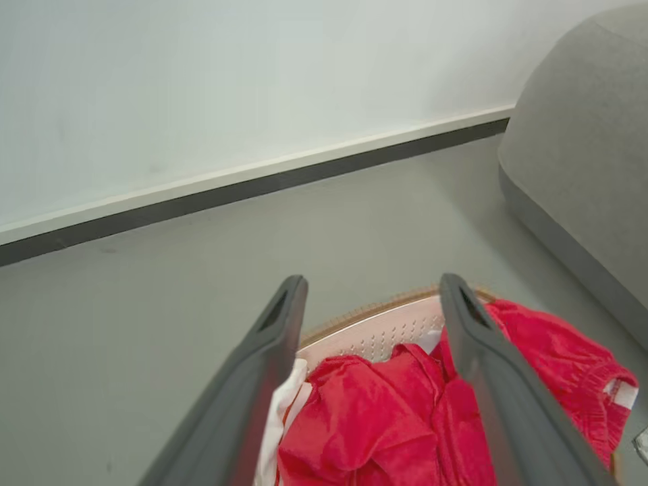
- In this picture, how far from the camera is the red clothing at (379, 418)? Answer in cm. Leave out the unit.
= 27.8
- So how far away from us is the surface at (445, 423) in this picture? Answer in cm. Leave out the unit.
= 28.6
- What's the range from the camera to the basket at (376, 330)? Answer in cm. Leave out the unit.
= 34.6
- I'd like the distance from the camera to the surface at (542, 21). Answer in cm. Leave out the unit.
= 58.6
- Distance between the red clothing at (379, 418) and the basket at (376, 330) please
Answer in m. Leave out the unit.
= 0.091
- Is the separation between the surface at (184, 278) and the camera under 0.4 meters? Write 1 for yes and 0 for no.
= 0
